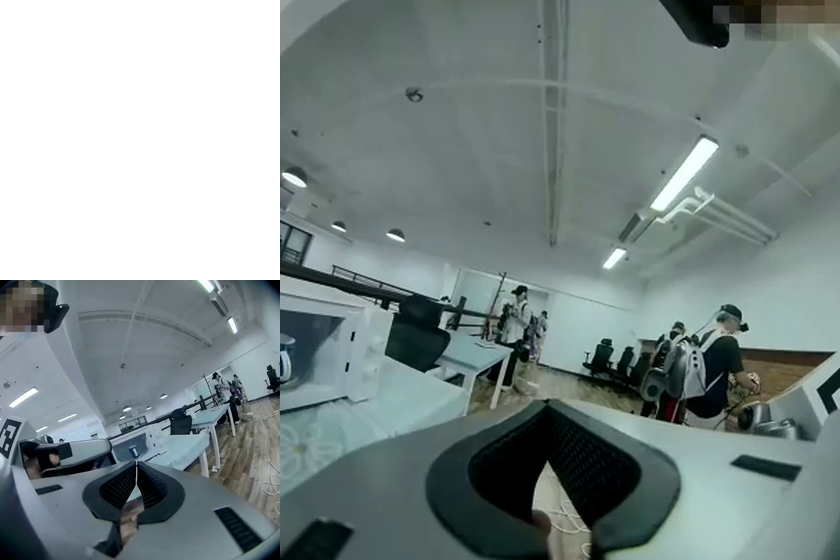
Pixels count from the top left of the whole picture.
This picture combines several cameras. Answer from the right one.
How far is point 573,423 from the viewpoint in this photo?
0.247 ft

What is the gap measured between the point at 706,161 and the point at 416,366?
2.75m

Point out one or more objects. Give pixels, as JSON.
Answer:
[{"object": "white microwave", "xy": [323, 321]}]

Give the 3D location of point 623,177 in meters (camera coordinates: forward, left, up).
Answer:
(2.970, -0.956, 1.530)

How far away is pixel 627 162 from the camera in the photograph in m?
2.67

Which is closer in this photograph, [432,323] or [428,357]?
[428,357]

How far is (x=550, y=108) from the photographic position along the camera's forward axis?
2.00 m

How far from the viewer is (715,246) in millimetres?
3475

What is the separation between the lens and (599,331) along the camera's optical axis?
5.60m

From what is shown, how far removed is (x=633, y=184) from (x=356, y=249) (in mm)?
7032

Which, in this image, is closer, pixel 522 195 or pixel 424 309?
pixel 424 309

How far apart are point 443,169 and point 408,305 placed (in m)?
3.38

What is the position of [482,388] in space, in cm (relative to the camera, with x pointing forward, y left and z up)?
(236.1, 99.0, -141.1)

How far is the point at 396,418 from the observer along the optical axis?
36.4cm

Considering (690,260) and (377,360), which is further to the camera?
(690,260)

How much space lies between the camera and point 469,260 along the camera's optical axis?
528.1 centimetres

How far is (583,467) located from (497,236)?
5.84 meters

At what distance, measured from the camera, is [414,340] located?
0.85 meters
